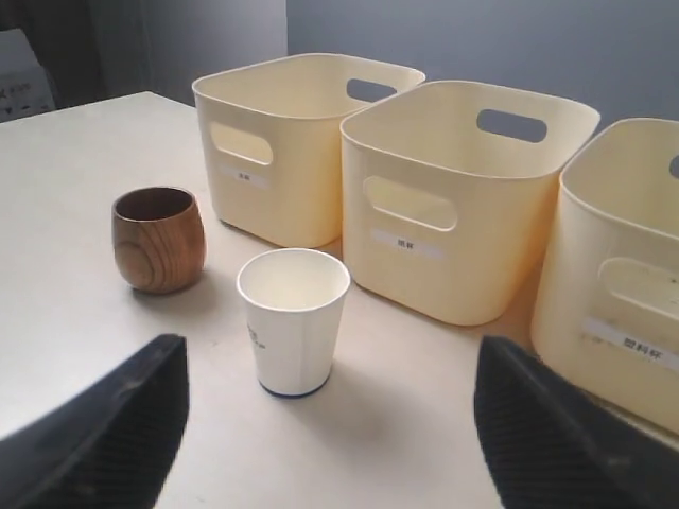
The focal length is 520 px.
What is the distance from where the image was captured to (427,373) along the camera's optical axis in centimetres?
38.6

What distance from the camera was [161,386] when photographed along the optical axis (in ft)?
0.332

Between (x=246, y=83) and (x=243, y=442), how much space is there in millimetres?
395

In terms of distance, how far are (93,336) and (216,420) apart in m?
0.136

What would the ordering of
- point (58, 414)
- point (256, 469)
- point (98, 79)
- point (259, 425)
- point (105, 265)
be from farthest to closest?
1. point (98, 79)
2. point (105, 265)
3. point (259, 425)
4. point (256, 469)
5. point (58, 414)

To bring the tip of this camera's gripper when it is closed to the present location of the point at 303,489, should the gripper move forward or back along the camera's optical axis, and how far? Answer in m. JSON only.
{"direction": "forward", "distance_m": 0.184}

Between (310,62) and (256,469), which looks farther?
(310,62)

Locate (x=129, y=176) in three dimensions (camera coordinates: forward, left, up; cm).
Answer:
(67.0, 26.5, 7.1)

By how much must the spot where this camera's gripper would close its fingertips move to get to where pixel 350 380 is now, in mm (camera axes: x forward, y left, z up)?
(259, -10, -75)

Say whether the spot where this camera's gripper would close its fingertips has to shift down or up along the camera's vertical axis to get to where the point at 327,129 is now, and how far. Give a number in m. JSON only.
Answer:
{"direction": "up", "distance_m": 0.120}

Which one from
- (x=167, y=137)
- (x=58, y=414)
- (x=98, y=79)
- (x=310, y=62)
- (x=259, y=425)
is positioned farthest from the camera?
(x=98, y=79)

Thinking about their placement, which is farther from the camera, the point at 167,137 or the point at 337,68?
the point at 167,137

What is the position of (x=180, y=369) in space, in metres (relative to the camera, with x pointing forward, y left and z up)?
(0.112, 0.034, -0.029)

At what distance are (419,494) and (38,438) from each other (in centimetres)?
27.4

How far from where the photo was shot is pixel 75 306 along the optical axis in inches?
17.43

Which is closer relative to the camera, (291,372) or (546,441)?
(546,441)

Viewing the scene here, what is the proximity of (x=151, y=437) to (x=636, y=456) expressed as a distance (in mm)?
80

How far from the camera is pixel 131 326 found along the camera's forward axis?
1.389ft

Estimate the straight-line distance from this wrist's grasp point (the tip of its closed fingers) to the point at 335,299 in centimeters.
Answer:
20.3

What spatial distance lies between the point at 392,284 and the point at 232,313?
0.136 m

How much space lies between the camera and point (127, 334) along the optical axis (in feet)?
1.360

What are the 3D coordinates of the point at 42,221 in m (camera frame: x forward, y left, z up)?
(0.566, 0.316, 0.012)

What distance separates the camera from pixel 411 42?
0.964m

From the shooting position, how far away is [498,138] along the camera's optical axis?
22.71 inches

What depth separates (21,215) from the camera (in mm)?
574

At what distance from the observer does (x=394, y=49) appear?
994mm

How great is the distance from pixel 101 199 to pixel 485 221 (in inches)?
17.75
